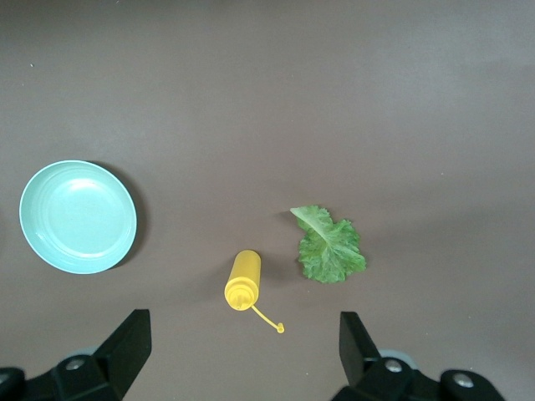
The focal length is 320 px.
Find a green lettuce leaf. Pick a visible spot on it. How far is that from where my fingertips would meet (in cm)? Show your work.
Where the fingertips would meet: pixel (248, 319), depth ≈ 16.4 cm
Green lettuce leaf: pixel (329, 254), depth ≈ 56.5 cm
Ahead = object depth - fingertip depth = 56.5 - 16.4 = 40.1 cm
Right of the fingertips ≈ 11.6 cm
Down from the fingertips ≈ 3.2 cm
Straight-line distance = √(ahead² + right² + down²) = √(40.1² + 11.6² + 3.2²) = 41.9 cm
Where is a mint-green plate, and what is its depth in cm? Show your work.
Pixel: (77, 212)
Opposite edges: (20, 217), (135, 217)
Size in the image = 135 - 20 = 115 px
True size ≈ 19.7 cm
Depth = focal length · true size / size in the image = 320 · 19.7 / 115 = 54.8 cm
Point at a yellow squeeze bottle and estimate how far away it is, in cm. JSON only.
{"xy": [242, 288], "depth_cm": 43.9}
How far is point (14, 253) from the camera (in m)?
0.58
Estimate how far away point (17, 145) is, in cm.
55.3
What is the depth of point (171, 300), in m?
0.60
